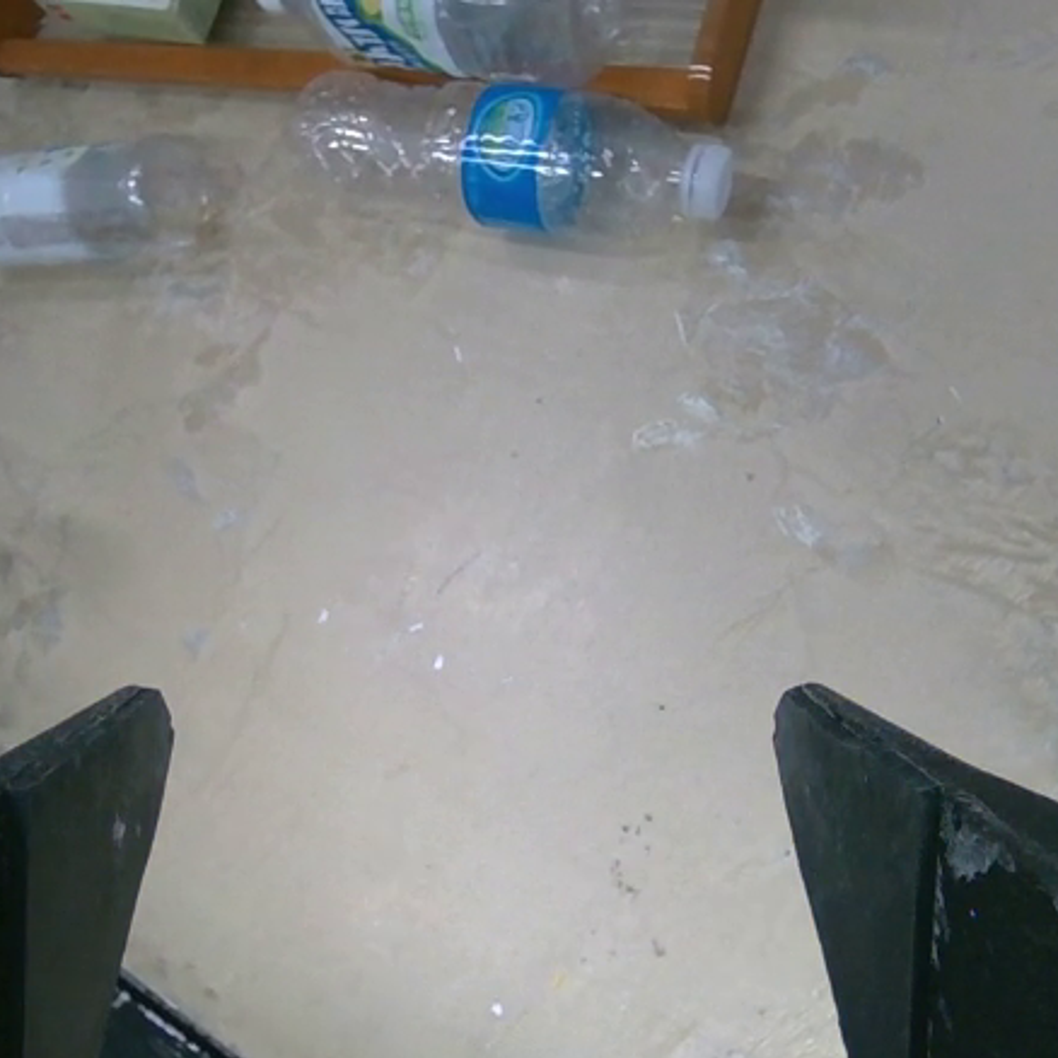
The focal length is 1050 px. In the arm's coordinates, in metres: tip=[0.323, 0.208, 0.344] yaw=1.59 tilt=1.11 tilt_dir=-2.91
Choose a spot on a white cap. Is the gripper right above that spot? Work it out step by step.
White cap: pixel (706, 170)
Where the gripper would land: (789, 751)
Gap right in the picture ~ -0.013 m
Gap up in the picture ~ 0.247 m
Picture right, in the arm's axes = (cos(yaw), sin(yaw)) = (cos(1.59), sin(1.59)) = (-0.019, 1.000)
Picture up, in the arm's axes = (-sin(yaw), cos(yaw)) = (-1.000, -0.019)
Move = gap right * picture right + gap up * picture up = -0.013 * (-0.019, 1.000) + 0.247 * (-1.000, -0.019) = (-0.247, -0.018) m
Target = tip + move = (0.323, 0.208) + (-0.247, -0.018) = (0.076, 0.190) m
Length of the move = sqrt((-0.247)**2 + (-0.018)**2) = 0.248 m
Lined up (within 0.02 m)? 0.248 >= 0.02, so no
